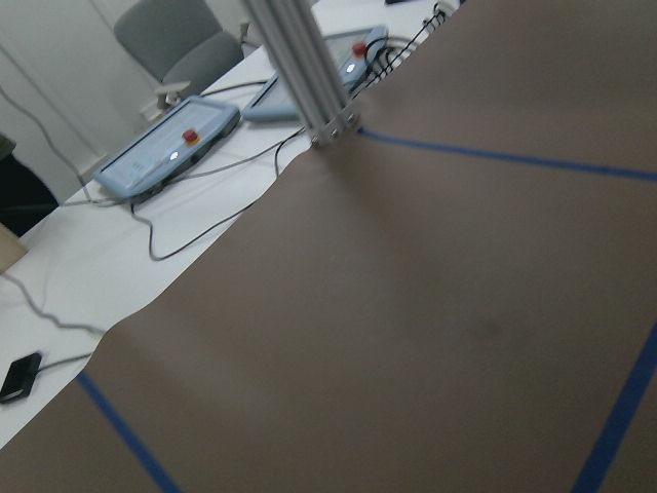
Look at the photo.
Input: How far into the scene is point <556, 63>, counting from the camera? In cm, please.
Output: Approximately 48.2 cm.
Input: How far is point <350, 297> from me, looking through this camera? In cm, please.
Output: The depth is 38.1 cm.
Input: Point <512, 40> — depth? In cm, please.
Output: Somewhere near 54.2 cm.
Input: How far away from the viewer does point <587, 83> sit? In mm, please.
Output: I'd estimate 444 mm.
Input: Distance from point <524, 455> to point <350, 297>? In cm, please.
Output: It comes to 16.9 cm.
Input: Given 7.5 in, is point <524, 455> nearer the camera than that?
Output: no
